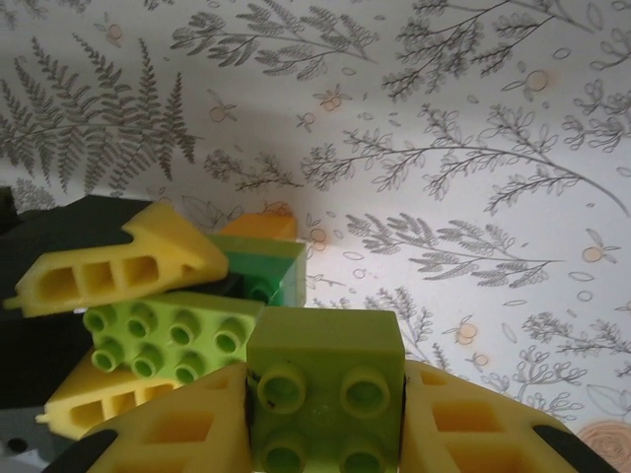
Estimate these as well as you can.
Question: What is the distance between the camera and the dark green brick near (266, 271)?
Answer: Roughly 0.150 meters.

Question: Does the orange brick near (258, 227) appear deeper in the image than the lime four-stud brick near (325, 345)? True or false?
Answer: True

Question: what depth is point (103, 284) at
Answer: Looks like 0.125 meters.

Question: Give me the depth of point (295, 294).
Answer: I'd estimate 0.167 meters.

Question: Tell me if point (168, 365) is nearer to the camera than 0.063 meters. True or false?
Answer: False

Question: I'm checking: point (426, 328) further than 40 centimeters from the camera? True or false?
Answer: False

